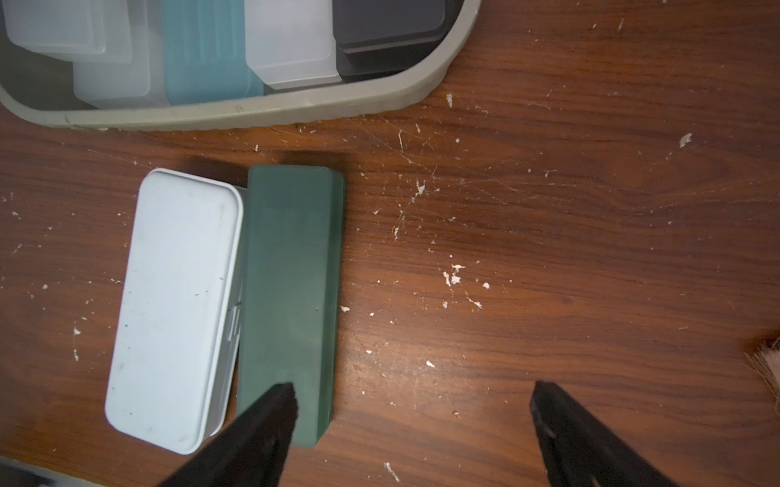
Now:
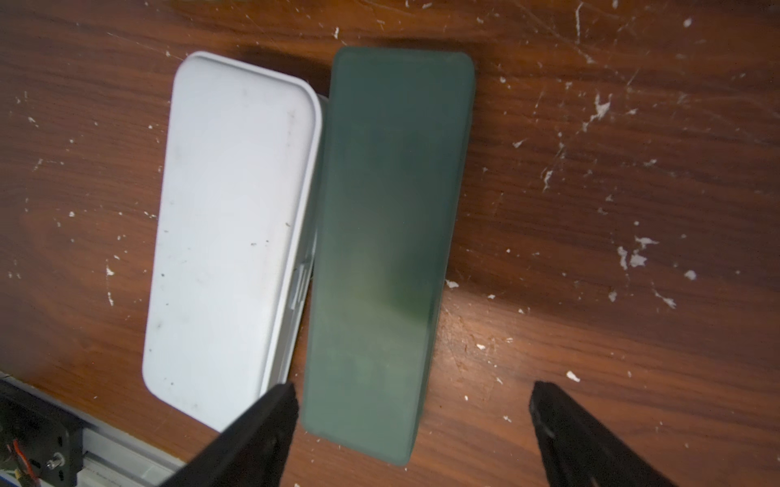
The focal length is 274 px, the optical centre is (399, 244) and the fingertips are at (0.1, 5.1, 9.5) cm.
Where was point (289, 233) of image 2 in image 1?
[222, 284]
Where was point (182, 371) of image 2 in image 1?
[139, 401]
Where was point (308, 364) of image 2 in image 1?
[240, 380]
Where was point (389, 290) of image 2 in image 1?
[295, 317]
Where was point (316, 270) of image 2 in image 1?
[244, 309]
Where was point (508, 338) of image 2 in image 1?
[386, 342]
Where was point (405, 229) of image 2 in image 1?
[302, 274]
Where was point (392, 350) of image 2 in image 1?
[300, 361]
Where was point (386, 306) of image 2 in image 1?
[296, 329]
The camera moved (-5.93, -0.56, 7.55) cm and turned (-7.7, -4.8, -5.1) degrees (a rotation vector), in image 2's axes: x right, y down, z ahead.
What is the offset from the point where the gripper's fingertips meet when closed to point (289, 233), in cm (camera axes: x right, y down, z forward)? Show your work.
In image 1: (222, 284)
Lens distortion: small
Without the rotation = (222, 284) rotated by (7.7, 4.8, 5.1) degrees = (253, 232)
Shift in x = 253 − 289 = -36 px
Pixels from centre = 253 − 399 = -146 px
Depth = (focal length × move right − pixels from centre × move ahead) / shift = (274 × (-5.93) − (-146) × 7.55) / (-36) = (-1624.82 − (-1102.3)) / (-36) = -522.52 / (-36) = 14.5 cm
Right of the camera = (x − centre x) × depth / focal length = (289 − 399) × 14.5 / 274 = -5.8 cm
Down from the camera = (y − centre y) × depth / focal length = (233 − 244) × 14.5 / 274 = -0.6 cm
From the fingertips = (right, down, depth) − fingertips = (-5.8, -0.6, 14.5) − (0.1, 5.1, 9.5) = (-5.9, -5.7, 5.0) cm
Between the fingers? no
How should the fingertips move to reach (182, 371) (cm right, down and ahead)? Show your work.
In image 1: (139, 401)
Lens distortion: small, but non-square pixels can throw off triangulation
Depth by eye ≈ 16.9 cm
Right of the camera ≈ -13.5 cm
Down from the camera ≈ 7.3 cm
From the fingertips = (right, down, depth) − fingertips = (-13.5, 7.3, 16.9) − (0.1, 5.1, 9.5) = (-13.6, 2.2, 7.4) cm
Between the fingers? no
